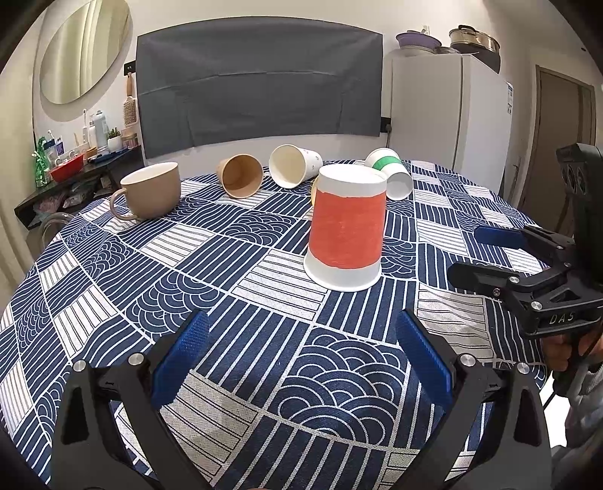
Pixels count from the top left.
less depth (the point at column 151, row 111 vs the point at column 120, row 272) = the point at column 120, row 272
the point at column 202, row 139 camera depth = 86.7 cm
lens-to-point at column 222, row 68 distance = 72.5 cm
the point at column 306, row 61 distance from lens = 80.7 cm
